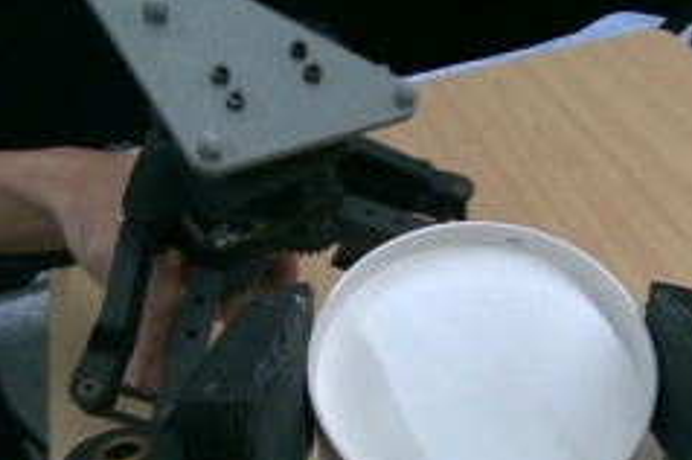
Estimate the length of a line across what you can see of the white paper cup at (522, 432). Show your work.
Actual span: about 4.2 cm
Endpoints: (324, 432), (644, 432)
Span in the image = 644 - 324 = 320 px
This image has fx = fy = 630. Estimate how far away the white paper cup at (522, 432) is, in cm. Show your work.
Depth = focal length * actual span / span in the image = 630 * 4.2 / 320 = 8.3 cm
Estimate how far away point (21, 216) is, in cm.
26.8
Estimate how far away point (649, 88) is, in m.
0.57
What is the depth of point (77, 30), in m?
1.02
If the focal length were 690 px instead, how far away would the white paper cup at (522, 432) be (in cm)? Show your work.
Depth = focal length * actual span / span in the image = 690 * 4.2 / 320 = 9.1 cm
